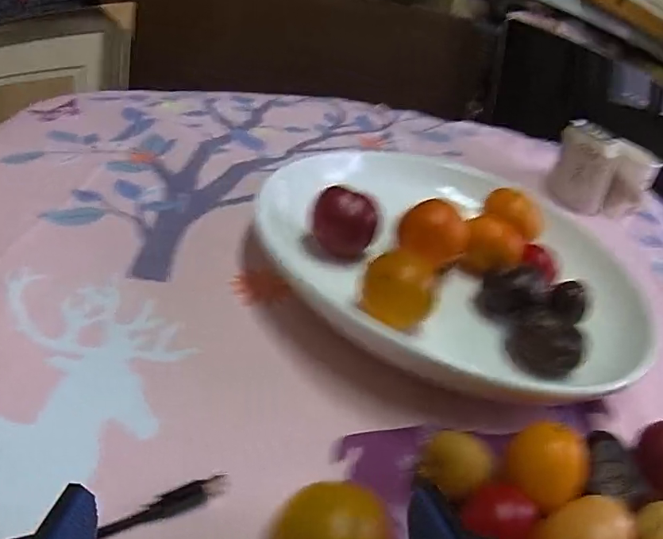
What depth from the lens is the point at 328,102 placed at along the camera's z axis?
0.594 m

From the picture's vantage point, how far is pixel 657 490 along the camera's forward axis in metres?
0.175

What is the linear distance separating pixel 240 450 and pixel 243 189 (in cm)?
22.4

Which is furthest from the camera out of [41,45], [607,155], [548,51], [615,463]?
[548,51]

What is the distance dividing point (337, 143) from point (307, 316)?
0.282 meters

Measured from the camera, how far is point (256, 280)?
26.6 cm

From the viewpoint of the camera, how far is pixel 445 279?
292mm

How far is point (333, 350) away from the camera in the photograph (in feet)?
0.761

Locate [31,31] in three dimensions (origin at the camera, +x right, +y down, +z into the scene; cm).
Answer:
(-67.6, -62.5, 92.4)

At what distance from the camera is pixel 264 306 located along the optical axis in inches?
9.83

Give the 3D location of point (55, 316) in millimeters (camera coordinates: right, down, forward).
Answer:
(-134, 19, 211)

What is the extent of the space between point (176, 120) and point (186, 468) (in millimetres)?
400

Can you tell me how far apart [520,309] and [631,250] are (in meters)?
0.296

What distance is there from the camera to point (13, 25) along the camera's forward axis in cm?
90.9

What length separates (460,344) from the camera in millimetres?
243

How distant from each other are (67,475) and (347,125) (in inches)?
18.43

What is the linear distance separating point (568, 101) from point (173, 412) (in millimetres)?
1232

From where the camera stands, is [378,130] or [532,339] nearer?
[532,339]

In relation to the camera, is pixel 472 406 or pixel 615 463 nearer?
pixel 615 463

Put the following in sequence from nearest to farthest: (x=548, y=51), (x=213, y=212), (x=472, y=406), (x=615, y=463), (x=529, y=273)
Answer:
(x=615, y=463) → (x=472, y=406) → (x=529, y=273) → (x=213, y=212) → (x=548, y=51)

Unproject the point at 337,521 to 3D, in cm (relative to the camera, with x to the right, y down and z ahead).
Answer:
(0.4, 7.0, 12.4)

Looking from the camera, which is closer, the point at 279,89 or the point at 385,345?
the point at 385,345

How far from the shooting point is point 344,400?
20.7 cm
